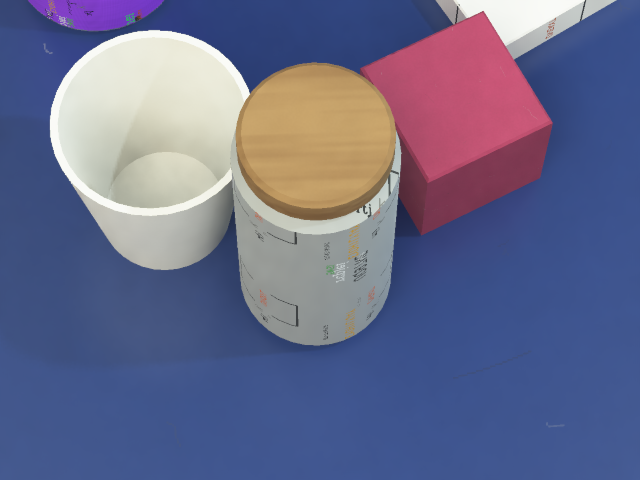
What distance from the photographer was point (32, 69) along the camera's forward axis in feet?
3.172

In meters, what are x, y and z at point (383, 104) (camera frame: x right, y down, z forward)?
(0.023, -0.048, 0.800)

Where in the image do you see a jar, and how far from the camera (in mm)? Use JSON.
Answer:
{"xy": [315, 202], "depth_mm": 786}

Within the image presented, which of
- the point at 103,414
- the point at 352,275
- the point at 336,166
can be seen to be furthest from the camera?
the point at 103,414

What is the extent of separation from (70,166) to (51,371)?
0.099m

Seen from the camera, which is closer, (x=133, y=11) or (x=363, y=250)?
(x=363, y=250)

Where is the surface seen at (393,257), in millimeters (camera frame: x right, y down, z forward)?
(31, 7, 934)

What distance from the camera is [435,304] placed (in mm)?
927

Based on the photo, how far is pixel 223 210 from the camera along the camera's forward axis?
34.92 inches

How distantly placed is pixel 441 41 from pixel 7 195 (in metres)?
0.195

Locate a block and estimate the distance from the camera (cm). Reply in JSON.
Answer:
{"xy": [460, 121], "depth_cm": 89.5}

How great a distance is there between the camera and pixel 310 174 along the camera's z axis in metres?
0.789

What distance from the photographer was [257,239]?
0.830 m

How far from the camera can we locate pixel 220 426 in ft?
2.974

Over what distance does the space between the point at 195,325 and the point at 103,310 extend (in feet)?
0.127

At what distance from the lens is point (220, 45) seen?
971mm

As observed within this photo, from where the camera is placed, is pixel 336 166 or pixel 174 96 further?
pixel 174 96

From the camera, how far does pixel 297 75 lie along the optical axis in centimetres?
80.4

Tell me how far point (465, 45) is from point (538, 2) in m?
0.064
